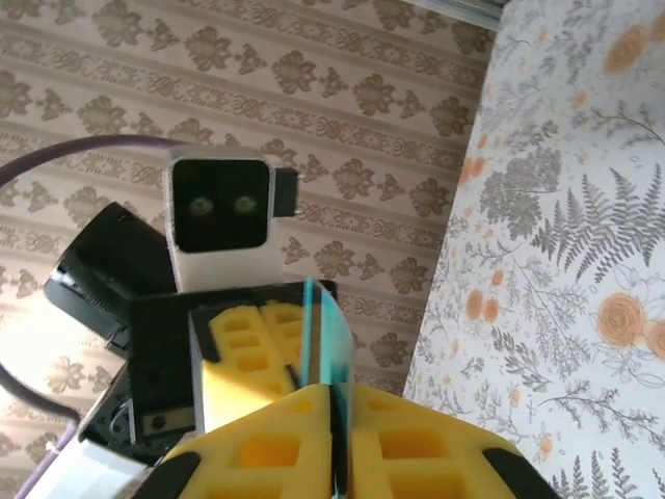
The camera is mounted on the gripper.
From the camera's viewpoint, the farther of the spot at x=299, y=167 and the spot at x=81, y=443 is the spot at x=299, y=167.
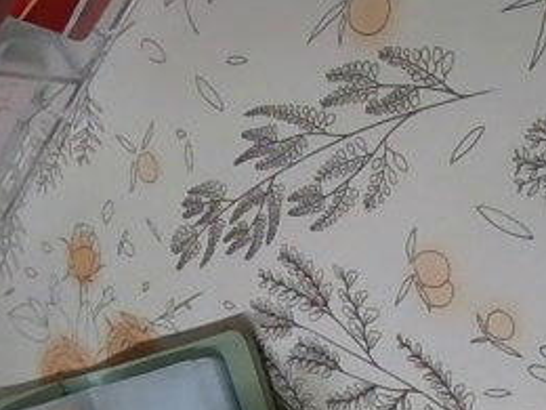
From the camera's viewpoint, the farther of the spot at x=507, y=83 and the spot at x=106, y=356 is the spot at x=106, y=356.
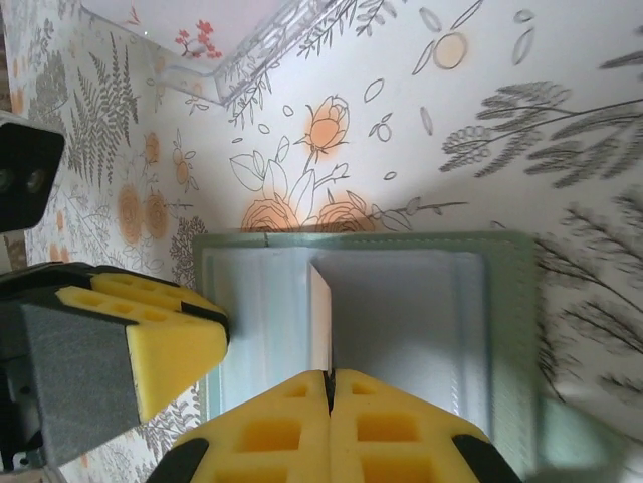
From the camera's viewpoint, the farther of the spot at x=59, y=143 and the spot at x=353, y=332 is the spot at x=59, y=143.
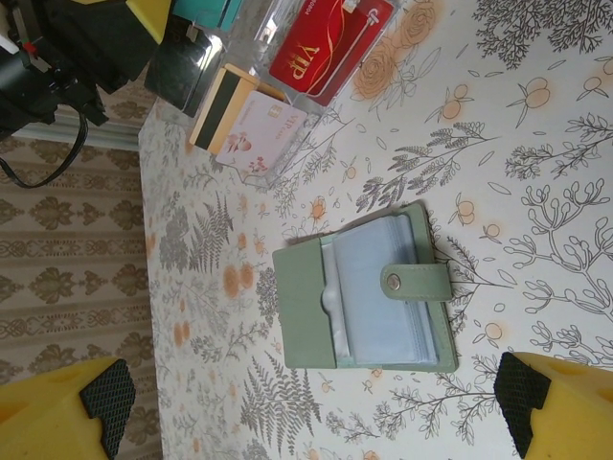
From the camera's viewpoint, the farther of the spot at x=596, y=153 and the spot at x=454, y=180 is the spot at x=454, y=180.
